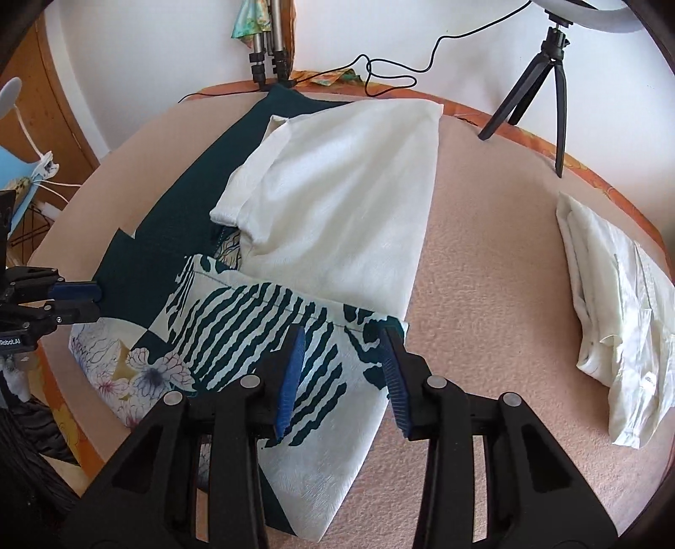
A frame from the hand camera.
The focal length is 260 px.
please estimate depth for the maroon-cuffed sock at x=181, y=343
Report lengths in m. maroon-cuffed sock not visible
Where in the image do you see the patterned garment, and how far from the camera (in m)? x=260, y=321, 0.141 metres
